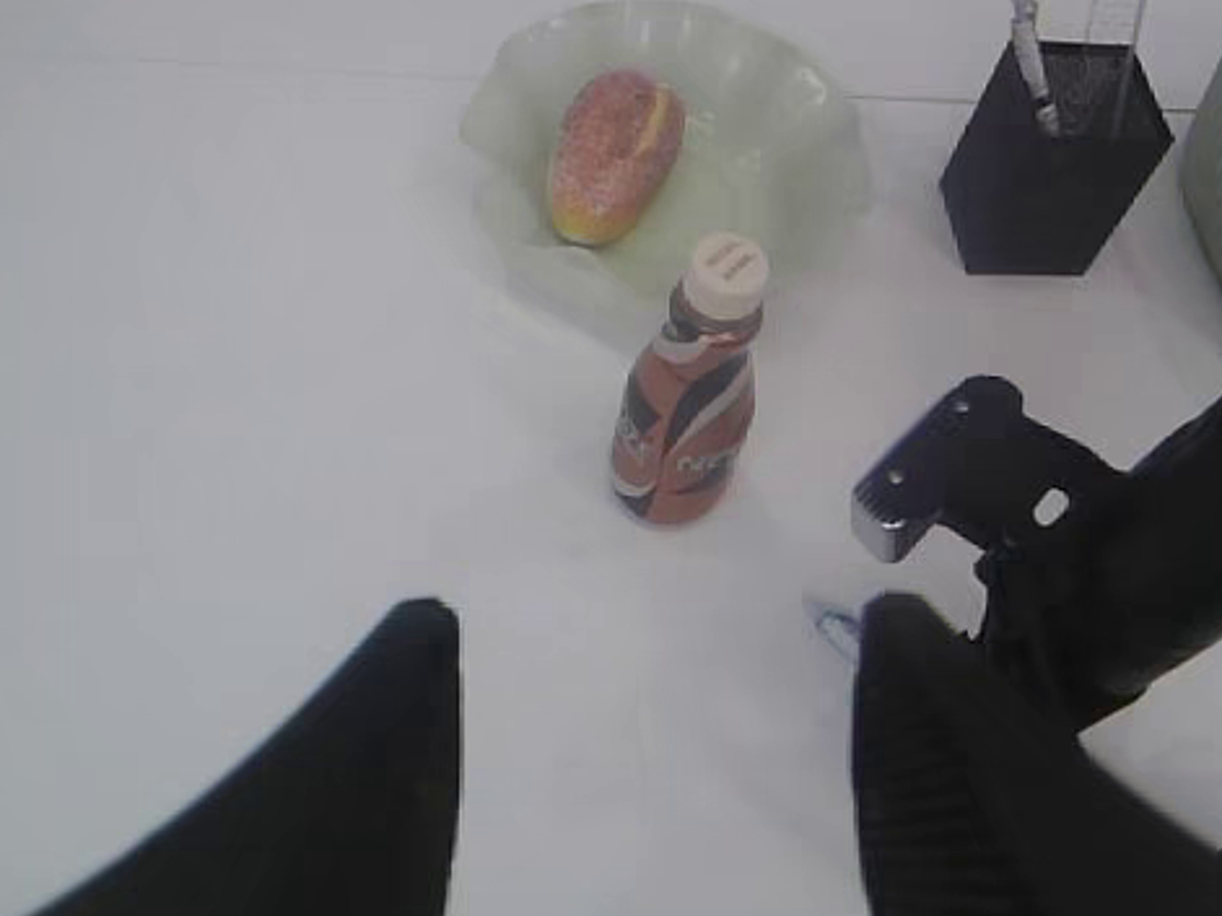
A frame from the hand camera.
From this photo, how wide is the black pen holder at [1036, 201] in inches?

3.7 in

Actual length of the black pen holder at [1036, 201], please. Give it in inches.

5.1 in

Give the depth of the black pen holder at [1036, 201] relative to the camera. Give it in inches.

26.3 in

